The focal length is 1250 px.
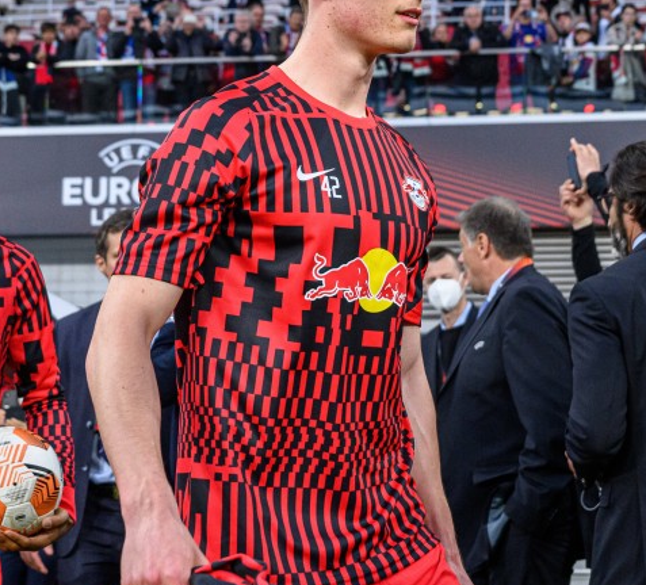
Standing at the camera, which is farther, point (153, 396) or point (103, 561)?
point (103, 561)

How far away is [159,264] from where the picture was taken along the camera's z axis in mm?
1955

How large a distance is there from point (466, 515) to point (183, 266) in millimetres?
2978

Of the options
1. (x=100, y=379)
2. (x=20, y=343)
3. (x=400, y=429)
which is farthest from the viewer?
(x=20, y=343)

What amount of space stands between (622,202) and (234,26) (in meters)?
12.6

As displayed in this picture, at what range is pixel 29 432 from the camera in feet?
11.1

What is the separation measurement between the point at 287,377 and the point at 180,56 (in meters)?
12.2

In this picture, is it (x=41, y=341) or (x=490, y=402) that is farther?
(x=490, y=402)

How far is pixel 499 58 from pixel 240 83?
11.6 metres

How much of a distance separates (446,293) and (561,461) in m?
2.30

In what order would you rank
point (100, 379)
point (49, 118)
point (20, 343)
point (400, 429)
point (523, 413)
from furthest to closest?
point (49, 118) → point (523, 413) → point (20, 343) → point (400, 429) → point (100, 379)

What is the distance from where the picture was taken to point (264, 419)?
2037 millimetres

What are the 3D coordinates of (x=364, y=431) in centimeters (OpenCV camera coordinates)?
(7, 23, 213)

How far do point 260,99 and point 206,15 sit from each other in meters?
19.1

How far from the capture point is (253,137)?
6.75ft

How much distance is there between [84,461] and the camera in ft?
16.2

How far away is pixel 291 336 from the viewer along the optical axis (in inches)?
81.0

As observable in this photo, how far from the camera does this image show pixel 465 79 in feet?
44.0

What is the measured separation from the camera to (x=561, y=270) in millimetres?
14426

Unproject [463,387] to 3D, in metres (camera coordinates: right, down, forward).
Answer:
(0.52, 0.35, 4.74)

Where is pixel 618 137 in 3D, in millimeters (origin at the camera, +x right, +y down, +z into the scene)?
(3058, -1626, 13352)

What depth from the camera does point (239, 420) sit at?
2033mm

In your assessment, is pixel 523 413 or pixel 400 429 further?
pixel 523 413
